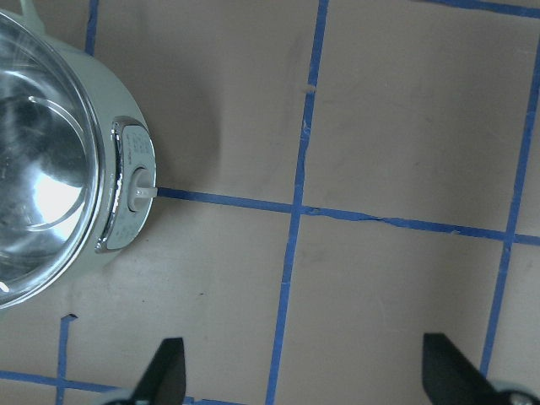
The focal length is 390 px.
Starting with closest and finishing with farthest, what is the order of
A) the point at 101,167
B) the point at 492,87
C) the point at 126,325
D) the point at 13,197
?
the point at 101,167, the point at 13,197, the point at 492,87, the point at 126,325

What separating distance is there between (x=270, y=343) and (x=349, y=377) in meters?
0.099

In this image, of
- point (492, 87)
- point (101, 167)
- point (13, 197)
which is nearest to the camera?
point (101, 167)

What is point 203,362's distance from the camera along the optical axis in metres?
0.448

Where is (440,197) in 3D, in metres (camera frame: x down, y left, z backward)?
(-0.002, -0.182, -0.428)

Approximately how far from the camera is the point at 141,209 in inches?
12.97

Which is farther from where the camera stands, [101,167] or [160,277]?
[160,277]

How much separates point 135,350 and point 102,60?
328 millimetres

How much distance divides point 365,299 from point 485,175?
18.8cm

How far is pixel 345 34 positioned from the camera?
1.363 feet

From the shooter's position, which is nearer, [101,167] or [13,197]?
[101,167]

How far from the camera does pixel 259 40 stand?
1.371 feet

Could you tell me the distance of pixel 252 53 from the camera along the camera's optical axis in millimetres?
419

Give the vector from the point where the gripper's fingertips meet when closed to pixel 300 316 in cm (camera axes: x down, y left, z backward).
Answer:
(7.2, -1.8, -28.2)

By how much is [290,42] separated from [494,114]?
0.765 feet

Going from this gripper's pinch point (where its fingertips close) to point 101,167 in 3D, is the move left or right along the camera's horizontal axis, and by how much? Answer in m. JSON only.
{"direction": "left", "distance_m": 0.140}

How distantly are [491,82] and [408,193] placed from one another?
147mm

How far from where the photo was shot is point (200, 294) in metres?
0.441

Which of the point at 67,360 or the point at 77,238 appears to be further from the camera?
the point at 67,360

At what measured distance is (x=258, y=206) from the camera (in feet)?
1.417

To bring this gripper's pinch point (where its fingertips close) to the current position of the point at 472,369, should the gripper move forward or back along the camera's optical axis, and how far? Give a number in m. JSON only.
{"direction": "back", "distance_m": 0.042}

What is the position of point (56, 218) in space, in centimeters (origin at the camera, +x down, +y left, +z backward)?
(1.9, 21.4, -38.0)

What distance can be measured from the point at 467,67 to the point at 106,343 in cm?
50.6

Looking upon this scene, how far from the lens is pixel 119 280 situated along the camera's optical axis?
0.442 metres

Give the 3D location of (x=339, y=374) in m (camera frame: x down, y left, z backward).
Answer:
(0.200, -0.074, -0.446)

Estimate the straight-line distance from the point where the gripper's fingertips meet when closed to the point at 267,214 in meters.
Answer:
0.277

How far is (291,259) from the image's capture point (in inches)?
17.17
